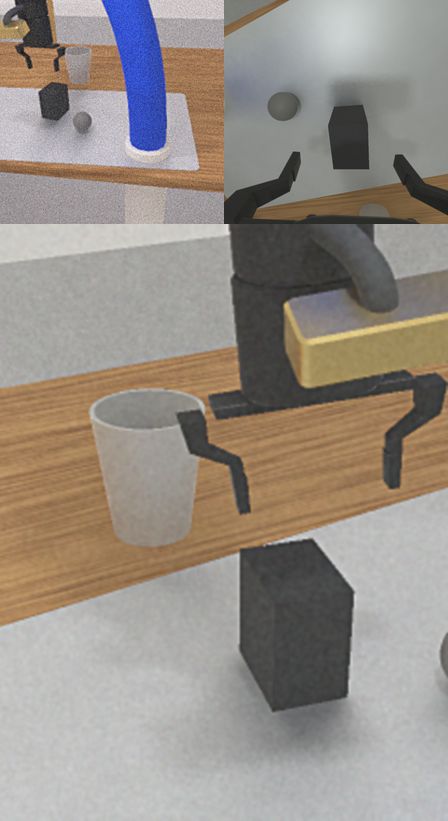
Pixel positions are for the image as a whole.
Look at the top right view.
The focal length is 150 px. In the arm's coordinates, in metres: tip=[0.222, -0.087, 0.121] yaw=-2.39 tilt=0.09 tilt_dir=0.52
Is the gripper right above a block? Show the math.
Block: pixel (349, 138)
Where the gripper would land: (347, 125)
Gap right in the image ≈ 0.003 m
Gap up in the image ≈ -0.015 m
Image right, in the arm's axes = (cos(yaw), sin(yaw)) = (cos(-2.39), sin(-2.39)) = (-0.731, -0.683)
Image up, in the arm's axes = (-sin(yaw), cos(yaw)) = (0.683, -0.731)
Move = gap right * image right + gap up * image up = 0.003 * (-0.731, -0.683) + (-0.015) * (0.683, -0.731) = (-0.012, 0.009) m
Target = tip + move = (0.222, -0.087) + (-0.012, 0.009) = (0.210, -0.078) m
Distance to move = sqrt((-0.012)^2 + 0.009^2) = 0.015 m
Lined up (within 0.02 m)? 0.015 < 0.02, so yes
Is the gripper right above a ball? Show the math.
Ball: pixel (282, 106)
Where the gripper would land: (347, 125)
Gap right in the image ≈ -0.087 m
Gap up in the image ≈ 0.008 m
Image right, in the arm's axes = (cos(yaw), sin(yaw)) = (cos(-2.39), sin(-2.39)) = (-0.731, -0.683)
Image up, in the arm's axes = (-sin(yaw), cos(yaw)) = (0.683, -0.731)
Move = gap right * image right + gap up * image up = -0.087 * (-0.731, -0.683) + 0.008 * (0.683, -0.731) = (0.069, 0.054) m
Target = tip + move = (0.222, -0.087) + (0.069, 0.054) = (0.291, -0.033) m
Distance to move = sqrt(0.069^2 + 0.054^2) = 0.088 m
Lined up (within 0.02 m)? 0.088 >= 0.02, so no
